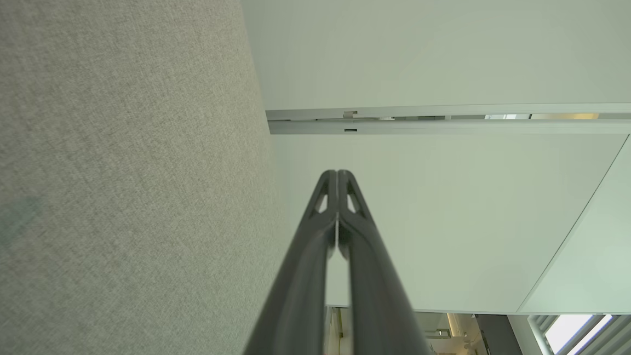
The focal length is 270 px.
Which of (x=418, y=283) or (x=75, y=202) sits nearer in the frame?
(x=75, y=202)

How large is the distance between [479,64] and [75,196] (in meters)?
0.75

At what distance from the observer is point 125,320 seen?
17.0 centimetres

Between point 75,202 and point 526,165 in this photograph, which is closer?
point 75,202

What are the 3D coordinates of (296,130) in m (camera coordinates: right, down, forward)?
(-0.050, -0.136, 0.749)

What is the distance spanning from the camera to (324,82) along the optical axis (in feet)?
2.15

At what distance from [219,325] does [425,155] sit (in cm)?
68.3

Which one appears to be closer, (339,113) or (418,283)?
(339,113)

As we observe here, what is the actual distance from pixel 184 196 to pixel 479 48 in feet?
2.24

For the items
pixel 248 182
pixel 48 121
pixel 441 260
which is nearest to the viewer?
pixel 48 121

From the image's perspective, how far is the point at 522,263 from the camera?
3.290 ft

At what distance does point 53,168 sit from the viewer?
12.9 centimetres

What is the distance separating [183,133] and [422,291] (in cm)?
123.4

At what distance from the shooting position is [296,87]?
0.67 meters

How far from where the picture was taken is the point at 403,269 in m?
1.09

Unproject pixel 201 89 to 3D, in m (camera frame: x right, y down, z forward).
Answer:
(-0.102, -0.080, 0.238)

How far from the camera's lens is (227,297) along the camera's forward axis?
28.2 cm

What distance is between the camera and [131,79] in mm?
168

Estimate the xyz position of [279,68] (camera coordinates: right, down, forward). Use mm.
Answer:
(-88, -271, 649)

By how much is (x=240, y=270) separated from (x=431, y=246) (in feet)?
2.88

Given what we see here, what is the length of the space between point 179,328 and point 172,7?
252mm

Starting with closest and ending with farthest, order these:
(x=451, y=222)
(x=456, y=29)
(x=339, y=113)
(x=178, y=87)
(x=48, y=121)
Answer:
(x=48, y=121) → (x=178, y=87) → (x=456, y=29) → (x=339, y=113) → (x=451, y=222)

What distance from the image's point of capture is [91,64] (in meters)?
0.14
